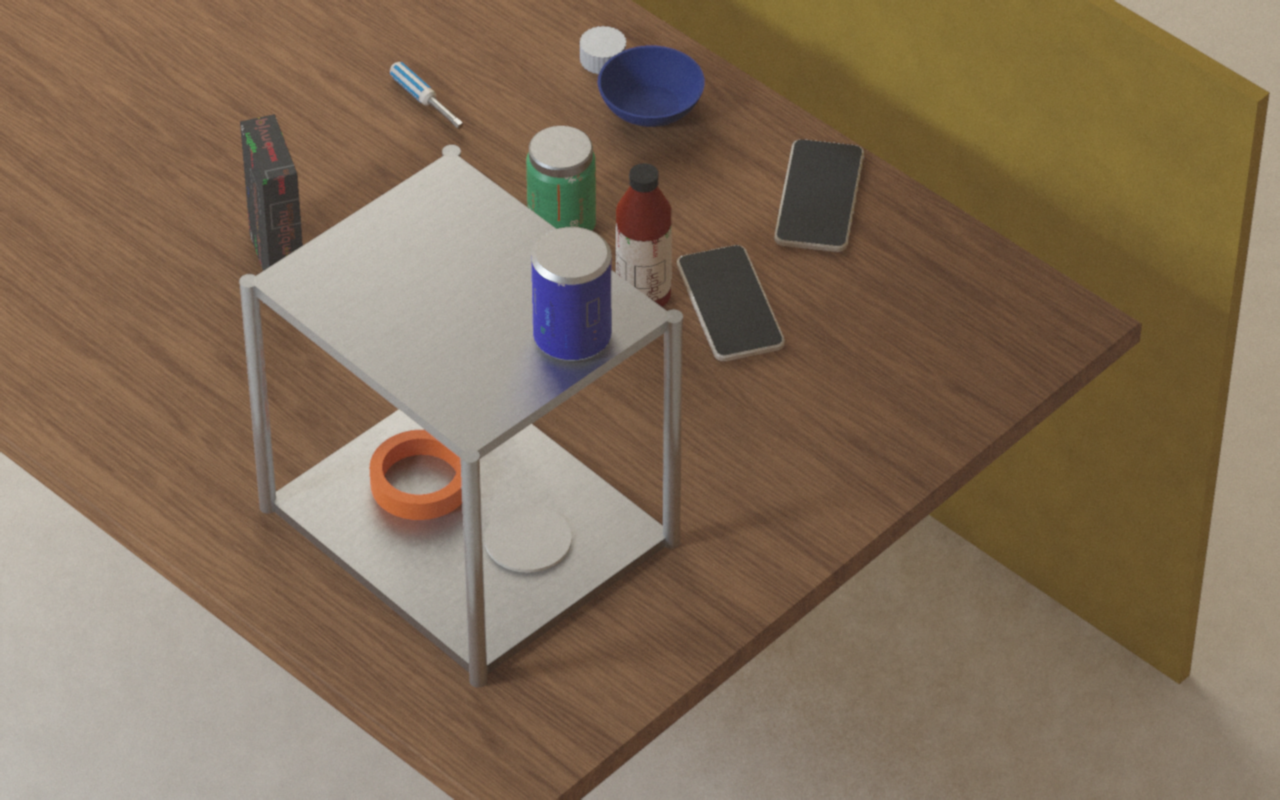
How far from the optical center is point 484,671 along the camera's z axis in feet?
14.439

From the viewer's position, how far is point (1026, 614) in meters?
5.409

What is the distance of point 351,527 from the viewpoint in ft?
14.890

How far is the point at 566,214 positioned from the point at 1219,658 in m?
1.069

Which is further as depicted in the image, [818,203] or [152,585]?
[152,585]

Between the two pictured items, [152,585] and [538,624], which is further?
[152,585]

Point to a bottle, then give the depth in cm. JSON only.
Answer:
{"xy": [645, 235], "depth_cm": 468.3}

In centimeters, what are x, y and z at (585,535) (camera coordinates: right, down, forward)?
(-5.4, 13.4, 453.1)

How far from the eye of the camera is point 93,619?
17.724 ft

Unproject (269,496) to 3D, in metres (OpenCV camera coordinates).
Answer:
(-0.369, 0.096, 4.552)

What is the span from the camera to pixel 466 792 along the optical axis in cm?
432.8

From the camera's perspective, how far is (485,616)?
445.8 centimetres

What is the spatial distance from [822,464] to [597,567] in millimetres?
272

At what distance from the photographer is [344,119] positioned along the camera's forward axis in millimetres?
4966

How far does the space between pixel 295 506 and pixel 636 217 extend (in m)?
0.463

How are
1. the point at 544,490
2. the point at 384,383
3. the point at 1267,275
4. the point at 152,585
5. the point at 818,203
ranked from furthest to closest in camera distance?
the point at 1267,275 > the point at 152,585 > the point at 818,203 > the point at 544,490 > the point at 384,383

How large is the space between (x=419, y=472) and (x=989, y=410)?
0.587 metres

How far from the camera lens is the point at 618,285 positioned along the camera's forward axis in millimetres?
4339
